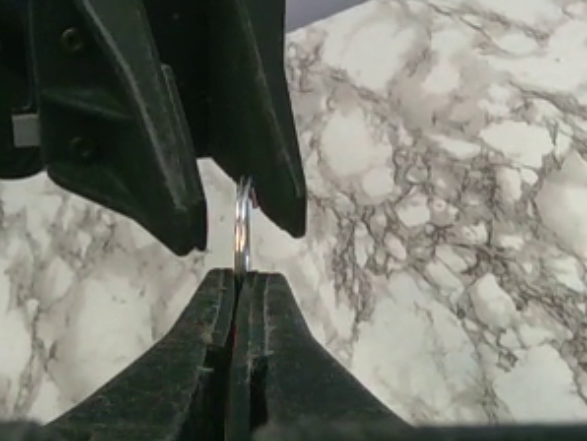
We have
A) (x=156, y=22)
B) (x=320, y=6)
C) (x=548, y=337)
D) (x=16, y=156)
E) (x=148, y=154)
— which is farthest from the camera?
(x=320, y=6)

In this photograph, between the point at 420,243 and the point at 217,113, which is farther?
the point at 420,243

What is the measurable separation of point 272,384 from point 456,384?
0.354 m

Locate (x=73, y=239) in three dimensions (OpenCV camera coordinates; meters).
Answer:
(-0.168, 0.014, 0.592)

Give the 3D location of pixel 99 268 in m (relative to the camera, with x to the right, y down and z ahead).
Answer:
(-0.141, 0.035, 0.562)

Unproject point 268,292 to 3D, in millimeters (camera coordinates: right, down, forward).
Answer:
(-4, 12, 127)

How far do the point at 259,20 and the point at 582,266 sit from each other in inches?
13.01

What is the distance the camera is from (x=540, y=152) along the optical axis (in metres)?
0.536

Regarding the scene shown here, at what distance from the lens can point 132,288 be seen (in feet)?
1.766

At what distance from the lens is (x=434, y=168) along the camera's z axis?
1.808ft

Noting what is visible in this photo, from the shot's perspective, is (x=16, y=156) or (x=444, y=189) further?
(x=444, y=189)

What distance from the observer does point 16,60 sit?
0.303 m

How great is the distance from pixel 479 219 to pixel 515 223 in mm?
23

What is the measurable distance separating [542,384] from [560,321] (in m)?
0.042

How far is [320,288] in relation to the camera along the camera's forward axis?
497 mm

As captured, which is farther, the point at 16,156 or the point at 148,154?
the point at 16,156

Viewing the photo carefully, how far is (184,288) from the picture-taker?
52.6 cm

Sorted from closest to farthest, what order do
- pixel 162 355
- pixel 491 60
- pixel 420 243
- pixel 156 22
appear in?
1. pixel 162 355
2. pixel 156 22
3. pixel 420 243
4. pixel 491 60

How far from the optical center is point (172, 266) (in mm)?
545

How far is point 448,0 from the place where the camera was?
0.712 m

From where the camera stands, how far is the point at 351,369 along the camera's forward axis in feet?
1.470

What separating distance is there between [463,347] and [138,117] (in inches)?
12.30

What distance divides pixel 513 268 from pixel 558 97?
0.558 ft
